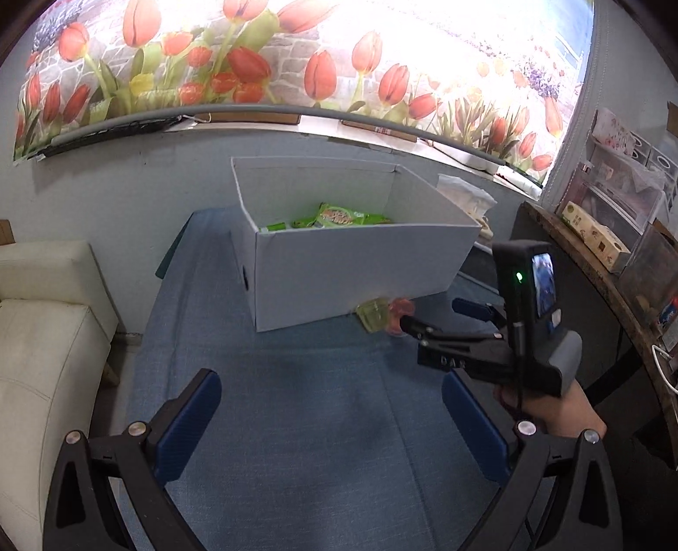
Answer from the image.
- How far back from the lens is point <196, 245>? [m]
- Roughly 0.353 metres.
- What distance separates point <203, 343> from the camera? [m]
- Roughly 0.239 metres.
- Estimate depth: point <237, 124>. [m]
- Roughly 0.464 metres.
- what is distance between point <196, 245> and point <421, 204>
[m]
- Roughly 0.353 metres.
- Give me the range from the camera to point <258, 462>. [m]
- Roughly 0.168 metres.
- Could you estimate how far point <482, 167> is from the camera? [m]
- Roughly 0.649 metres.
